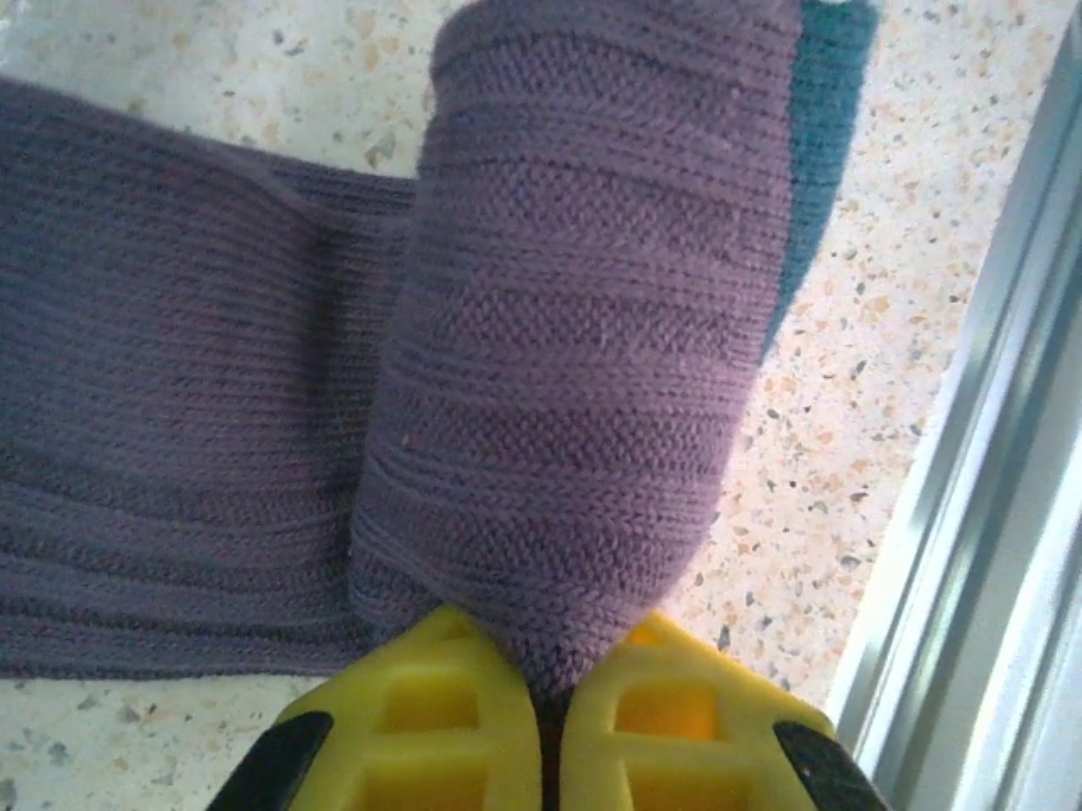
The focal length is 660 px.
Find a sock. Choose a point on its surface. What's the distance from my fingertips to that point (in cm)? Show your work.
Where the fingertips would meet: pixel (549, 646), depth ≈ 9.3 cm
Sock: pixel (633, 161), depth ≈ 6.5 cm
Ahead = object depth - fingertip depth = 6.5 - 9.3 = -2.8 cm
Right of the fingertips ≈ 0.8 cm
Down from the fingertips ≈ -5.8 cm
Total distance = √(ahead² + right² + down²) = √((-2.8)² + 0.8² + (-5.8)²) = 6.5 cm
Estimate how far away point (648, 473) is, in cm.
7.1
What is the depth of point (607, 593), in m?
0.071
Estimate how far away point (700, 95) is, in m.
0.065
